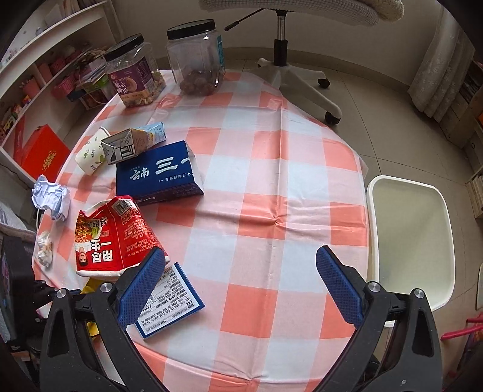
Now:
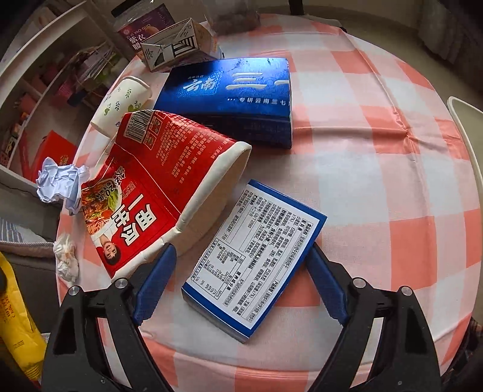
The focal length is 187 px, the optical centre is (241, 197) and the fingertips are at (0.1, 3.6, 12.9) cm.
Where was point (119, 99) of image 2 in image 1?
[94, 147]
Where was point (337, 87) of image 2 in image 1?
[236, 174]
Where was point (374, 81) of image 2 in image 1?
[273, 168]
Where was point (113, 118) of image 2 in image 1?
[88, 162]
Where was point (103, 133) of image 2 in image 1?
[82, 169]
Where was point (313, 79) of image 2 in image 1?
[221, 164]
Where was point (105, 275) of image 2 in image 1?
[70, 268]
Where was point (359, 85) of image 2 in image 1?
[257, 172]
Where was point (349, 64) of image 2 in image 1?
[262, 148]
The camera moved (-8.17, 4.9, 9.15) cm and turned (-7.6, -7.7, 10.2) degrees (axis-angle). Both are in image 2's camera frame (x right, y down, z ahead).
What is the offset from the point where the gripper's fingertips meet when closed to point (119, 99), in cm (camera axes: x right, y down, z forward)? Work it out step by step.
In image 1: (94, 147)
Lens distortion: too large to triangulate
Depth by eye ≈ 17.4 cm
Right of the camera ≈ -15.6 cm
Down from the camera ≈ -12.5 cm
Offset = (right, down, depth) - fingertips = (-15.6, -12.5, 17.4) - (0.1, 3.6, 12.9) = (-15.7, -16.1, 4.5) cm
Between the fingers? no
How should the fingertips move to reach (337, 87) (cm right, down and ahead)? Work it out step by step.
In image 1: (236, 174)
Lens distortion: too large to triangulate
Depth by eye ≈ 14.7 cm
Right of the camera ≈ 9.8 cm
Down from the camera ≈ -11.2 cm
Offset = (right, down, depth) - fingertips = (9.8, -11.2, 14.7) - (0.1, 3.6, 12.9) = (9.7, -14.8, 1.8) cm
Between the fingers? no
